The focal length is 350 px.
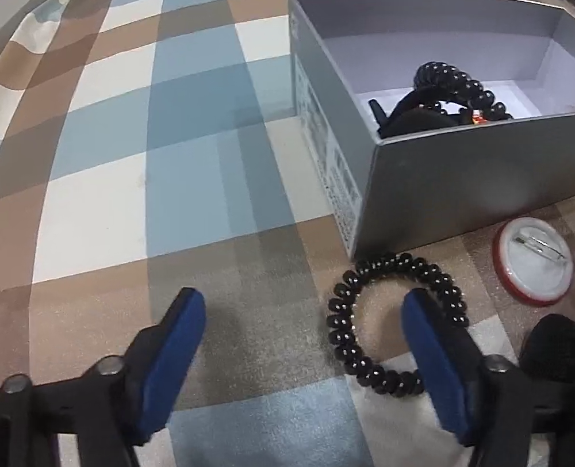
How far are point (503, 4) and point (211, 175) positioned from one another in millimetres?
182

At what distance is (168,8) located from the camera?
0.268 meters

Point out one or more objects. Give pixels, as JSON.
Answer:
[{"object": "black spiral bracelet", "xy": [390, 320]}]

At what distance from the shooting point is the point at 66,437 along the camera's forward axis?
9.9 centimetres

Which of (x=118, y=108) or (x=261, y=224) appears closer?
(x=261, y=224)

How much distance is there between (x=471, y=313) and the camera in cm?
11.9

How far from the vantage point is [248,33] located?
22.8 cm

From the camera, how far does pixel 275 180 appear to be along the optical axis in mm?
155

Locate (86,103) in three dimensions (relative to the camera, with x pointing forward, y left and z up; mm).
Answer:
(198, 136, 84)

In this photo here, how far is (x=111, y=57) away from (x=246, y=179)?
0.590ft

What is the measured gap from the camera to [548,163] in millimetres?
105

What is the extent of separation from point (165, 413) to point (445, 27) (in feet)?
0.662

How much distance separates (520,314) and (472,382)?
0.070 meters

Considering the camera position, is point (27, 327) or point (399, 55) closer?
point (27, 327)

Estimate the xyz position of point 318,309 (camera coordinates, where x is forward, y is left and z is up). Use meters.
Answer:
(0.125, -0.011, -0.027)

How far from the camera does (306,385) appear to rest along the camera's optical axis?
111 mm

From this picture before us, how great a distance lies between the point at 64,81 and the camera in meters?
0.218

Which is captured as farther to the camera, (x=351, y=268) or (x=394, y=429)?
(x=351, y=268)
